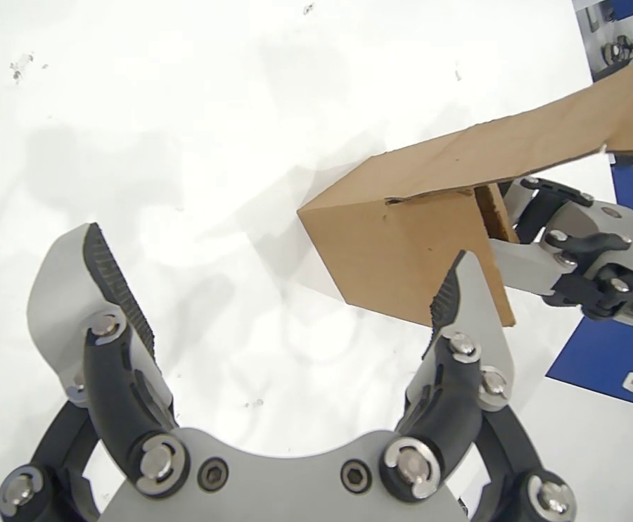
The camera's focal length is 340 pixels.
farthest of the spot at (527, 85) and the spot at (301, 474)	spot at (527, 85)
which nearer the spot at (463, 5) vs the spot at (534, 88)	spot at (463, 5)
farther from camera (the spot at (602, 242) vs the spot at (577, 199))	spot at (577, 199)
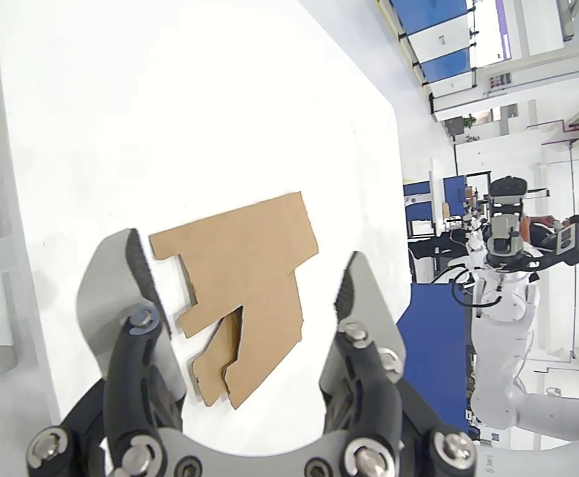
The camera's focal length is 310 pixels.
farthest of the spot at (215, 239) and the spot at (354, 390)	spot at (215, 239)
which nearer the spot at (222, 397) vs the spot at (303, 105)	spot at (222, 397)
farther from camera (the spot at (563, 431) vs the spot at (318, 316))	spot at (563, 431)
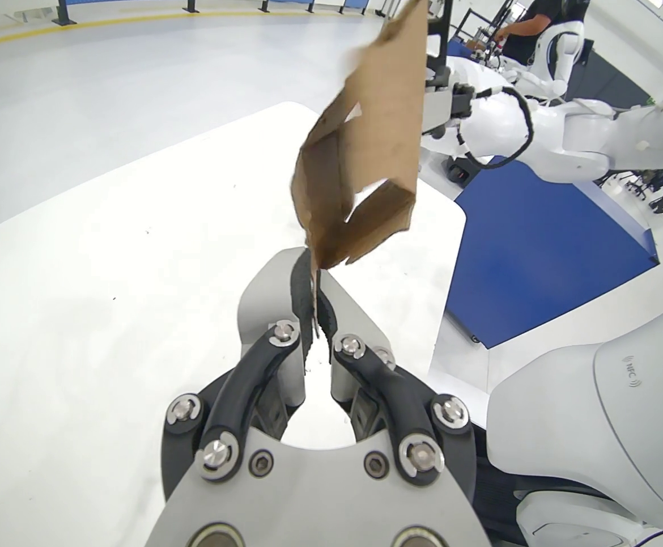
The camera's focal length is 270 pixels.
farthest of the spot at (234, 188) and the spot at (77, 410)	spot at (234, 188)
which nearer the spot at (523, 211) vs the spot at (361, 9)	spot at (523, 211)
farther from camera (the spot at (588, 254) vs the spot at (46, 372))	spot at (588, 254)
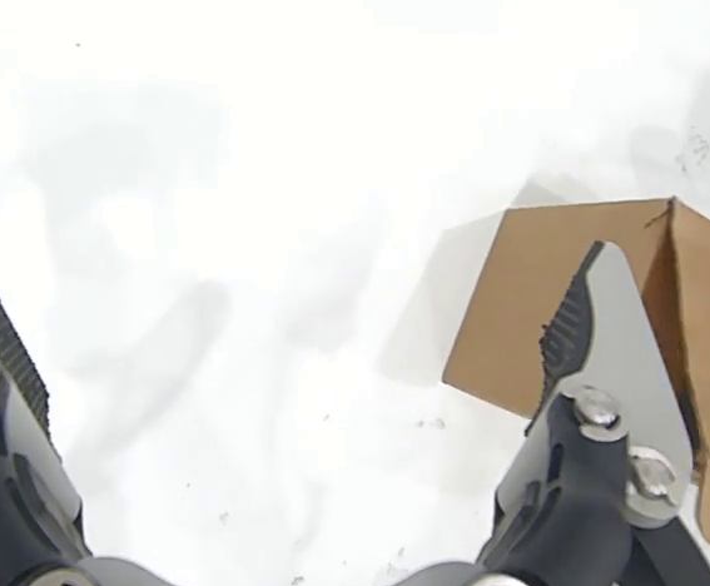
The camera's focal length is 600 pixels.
farthest of the spot at (41, 526) and the spot at (279, 416)	spot at (279, 416)
which nearer the spot at (591, 549) vs the spot at (261, 110)	spot at (591, 549)
farther from camera (the spot at (700, 10) vs the spot at (304, 314))	spot at (700, 10)
